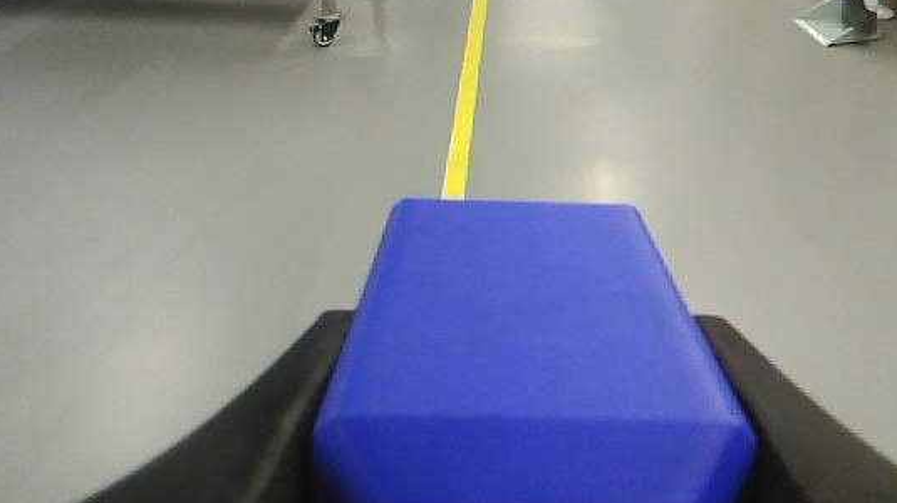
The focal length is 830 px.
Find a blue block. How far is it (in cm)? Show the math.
Pixel: (534, 430)
Endpoints: (326, 398), (735, 398)
Apparent size = 735 - 326 = 409 px
Physical size ≈ 4.5 cm
Distance = focal length × physical size / apparent size = 830 × 4.5 / 409 = 9.1 cm
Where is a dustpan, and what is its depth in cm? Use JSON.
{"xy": [842, 19], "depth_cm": 304.0}
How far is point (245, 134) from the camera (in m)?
2.218
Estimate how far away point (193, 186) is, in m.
1.984
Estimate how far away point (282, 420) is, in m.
0.086
